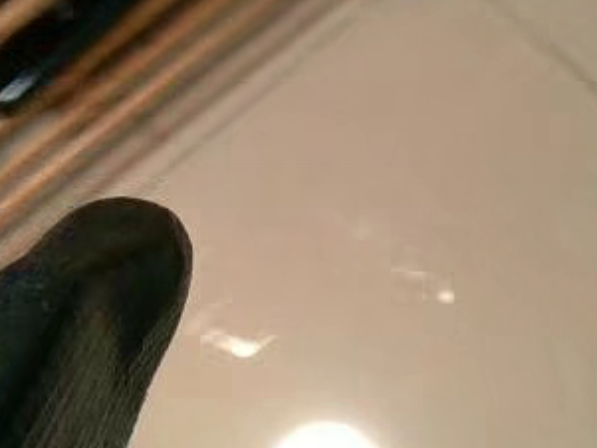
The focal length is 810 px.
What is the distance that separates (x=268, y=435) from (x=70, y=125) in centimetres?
38.0

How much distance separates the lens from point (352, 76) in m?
0.83

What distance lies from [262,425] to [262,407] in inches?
0.63

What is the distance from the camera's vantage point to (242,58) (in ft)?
2.81

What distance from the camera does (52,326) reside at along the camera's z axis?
7.0cm

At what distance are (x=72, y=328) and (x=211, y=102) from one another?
794 millimetres

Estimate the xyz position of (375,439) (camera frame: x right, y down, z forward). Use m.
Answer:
(0.069, 0.192, 0.723)

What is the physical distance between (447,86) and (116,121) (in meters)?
0.34

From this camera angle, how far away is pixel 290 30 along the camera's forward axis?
85.0cm

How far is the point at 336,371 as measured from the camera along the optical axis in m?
0.75

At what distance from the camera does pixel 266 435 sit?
75.1 centimetres

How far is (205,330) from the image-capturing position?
795mm

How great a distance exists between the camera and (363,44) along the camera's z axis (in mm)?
834

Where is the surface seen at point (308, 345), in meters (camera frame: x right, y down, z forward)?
(0.009, 0.114, 0.765)

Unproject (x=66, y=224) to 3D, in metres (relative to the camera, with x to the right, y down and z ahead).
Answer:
(-0.025, 0.000, 0.090)

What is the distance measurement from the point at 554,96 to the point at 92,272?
2.563 feet

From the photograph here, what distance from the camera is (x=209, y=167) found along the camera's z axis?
835 millimetres
